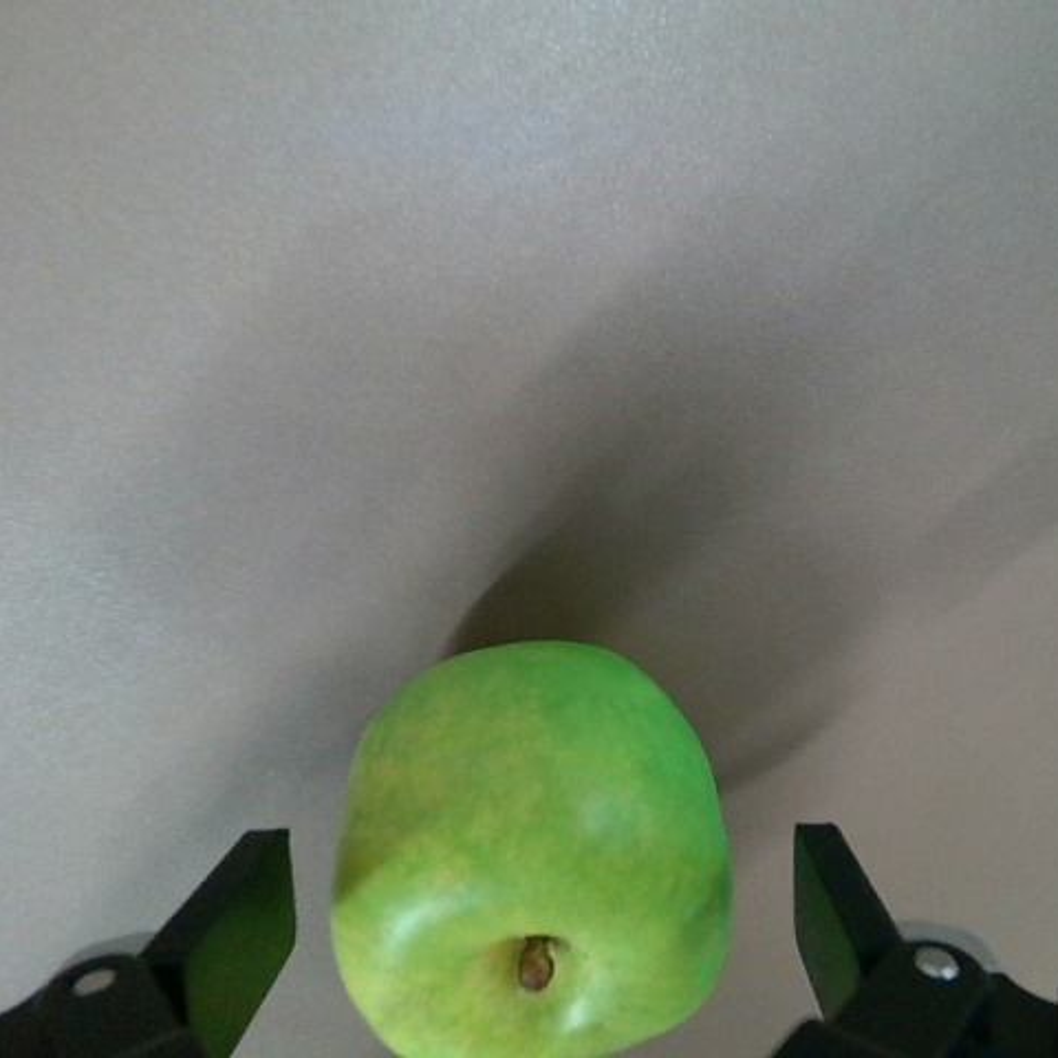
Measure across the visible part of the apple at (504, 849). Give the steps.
Physical size ≈ 7.3 cm
Endpoints: (338, 849), (728, 849)
Apparent size = 728 - 338 = 390 px
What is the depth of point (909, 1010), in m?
0.095
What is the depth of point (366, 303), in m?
0.168
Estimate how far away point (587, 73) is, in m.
0.156
